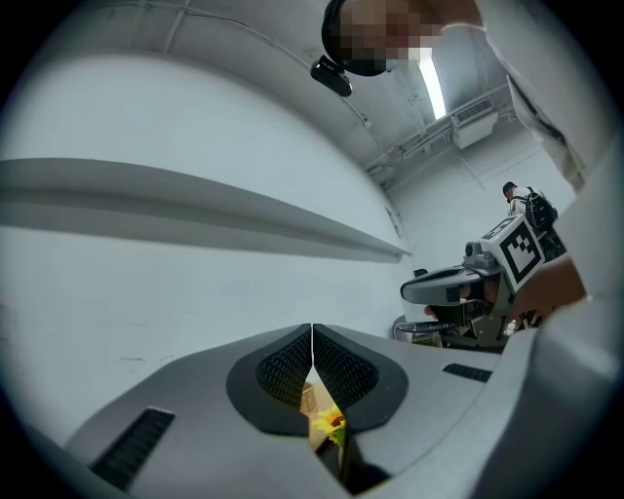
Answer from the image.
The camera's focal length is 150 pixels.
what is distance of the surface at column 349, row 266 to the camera roughly 104.7 cm
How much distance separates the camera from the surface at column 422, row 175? roughly 252.4 cm
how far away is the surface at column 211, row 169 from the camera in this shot roughly 38.1 cm
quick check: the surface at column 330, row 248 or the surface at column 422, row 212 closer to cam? the surface at column 330, row 248
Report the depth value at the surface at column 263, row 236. roughly 63.0 cm
